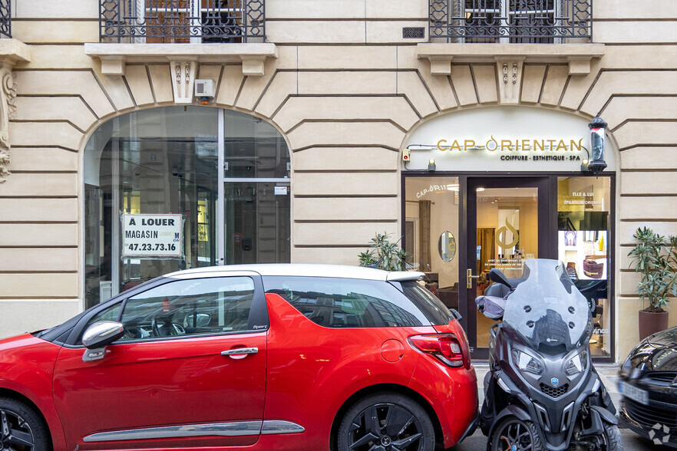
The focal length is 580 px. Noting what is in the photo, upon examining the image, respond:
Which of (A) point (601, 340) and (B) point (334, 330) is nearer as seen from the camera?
(B) point (334, 330)

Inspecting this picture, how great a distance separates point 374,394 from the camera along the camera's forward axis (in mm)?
4340

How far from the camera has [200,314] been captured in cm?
455

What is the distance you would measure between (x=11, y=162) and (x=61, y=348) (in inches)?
221

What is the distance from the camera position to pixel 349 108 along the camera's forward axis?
8.93m

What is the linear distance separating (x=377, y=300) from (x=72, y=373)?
7.73 feet

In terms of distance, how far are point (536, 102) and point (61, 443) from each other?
7.67 m

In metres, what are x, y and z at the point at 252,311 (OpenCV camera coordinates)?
(-0.67, 0.66, 4.48)

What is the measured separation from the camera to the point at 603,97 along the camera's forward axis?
29.0ft

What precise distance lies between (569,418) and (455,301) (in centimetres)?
503

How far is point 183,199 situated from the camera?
921 centimetres

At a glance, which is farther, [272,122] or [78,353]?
[272,122]

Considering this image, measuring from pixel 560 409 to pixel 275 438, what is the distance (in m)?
2.04

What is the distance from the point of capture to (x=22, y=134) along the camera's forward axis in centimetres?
888

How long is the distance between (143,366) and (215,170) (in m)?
5.24

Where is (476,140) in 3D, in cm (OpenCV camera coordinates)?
(213, -131, 899)

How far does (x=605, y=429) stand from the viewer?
3.98 m

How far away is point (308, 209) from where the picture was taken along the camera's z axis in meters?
8.91

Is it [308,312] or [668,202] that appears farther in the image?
[668,202]

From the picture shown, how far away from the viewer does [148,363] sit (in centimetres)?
433

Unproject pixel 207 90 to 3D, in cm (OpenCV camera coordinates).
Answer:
(-199, -205, 884)
